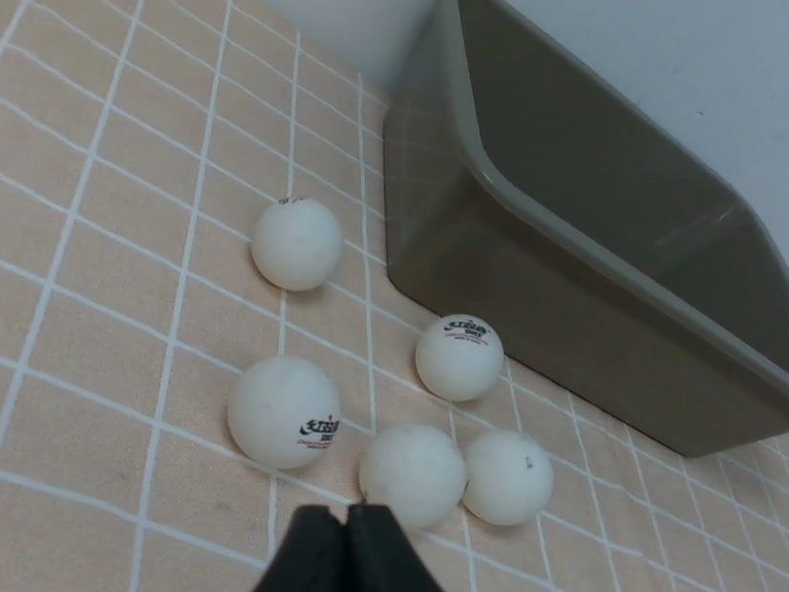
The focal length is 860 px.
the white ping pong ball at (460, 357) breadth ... 0.039 meters
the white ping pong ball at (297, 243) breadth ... 0.038 meters
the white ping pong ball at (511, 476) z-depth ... 0.345 meters
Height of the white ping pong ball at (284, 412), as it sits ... 0.038 meters
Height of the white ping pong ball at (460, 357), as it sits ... 0.038 meters
